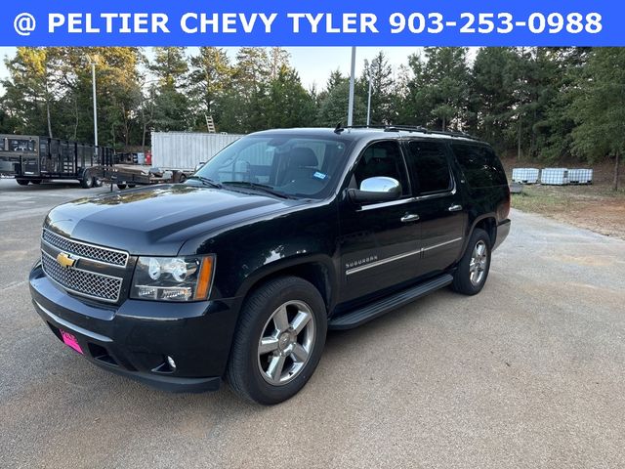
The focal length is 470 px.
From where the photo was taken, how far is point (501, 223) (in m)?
6.04

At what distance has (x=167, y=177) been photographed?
1794 centimetres

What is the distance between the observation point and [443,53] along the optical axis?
169 ft

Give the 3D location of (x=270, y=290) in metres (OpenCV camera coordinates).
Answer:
(-0.26, 0.35, 2.87)

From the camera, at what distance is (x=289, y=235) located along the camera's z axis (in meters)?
2.99

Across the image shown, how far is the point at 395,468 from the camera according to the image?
8.14ft

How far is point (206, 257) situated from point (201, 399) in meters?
1.15

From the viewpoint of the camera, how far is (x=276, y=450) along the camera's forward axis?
8.54 feet

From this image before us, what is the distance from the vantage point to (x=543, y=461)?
2580mm

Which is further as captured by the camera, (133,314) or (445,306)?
(445,306)

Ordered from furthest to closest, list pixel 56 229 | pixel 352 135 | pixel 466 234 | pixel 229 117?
1. pixel 229 117
2. pixel 466 234
3. pixel 352 135
4. pixel 56 229

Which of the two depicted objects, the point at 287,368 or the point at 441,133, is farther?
the point at 441,133

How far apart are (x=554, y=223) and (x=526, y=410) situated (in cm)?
1128

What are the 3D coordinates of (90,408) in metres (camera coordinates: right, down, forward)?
(-1.40, 1.10, 2.95)

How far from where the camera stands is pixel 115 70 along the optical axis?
2079 inches

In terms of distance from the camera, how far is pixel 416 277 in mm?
4445

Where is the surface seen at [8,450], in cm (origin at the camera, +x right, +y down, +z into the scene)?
(-164, 117, 252)

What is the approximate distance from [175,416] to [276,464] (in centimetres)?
79

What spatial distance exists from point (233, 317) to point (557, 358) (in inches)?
113

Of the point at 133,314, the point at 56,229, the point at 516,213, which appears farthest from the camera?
the point at 516,213

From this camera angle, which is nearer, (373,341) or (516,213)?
(373,341)

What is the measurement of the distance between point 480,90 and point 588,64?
27.8 m

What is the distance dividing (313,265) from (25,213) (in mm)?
10524
